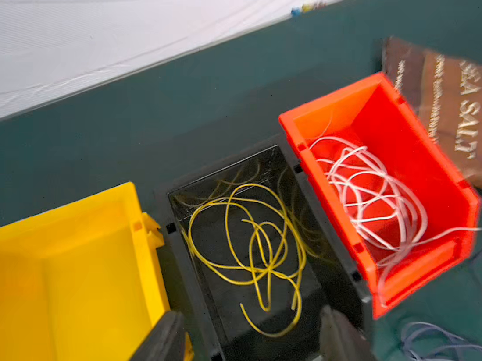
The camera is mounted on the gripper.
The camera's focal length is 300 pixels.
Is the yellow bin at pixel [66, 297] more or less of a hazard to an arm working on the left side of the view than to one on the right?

More

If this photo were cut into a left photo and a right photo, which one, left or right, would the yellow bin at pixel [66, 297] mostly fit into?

Left

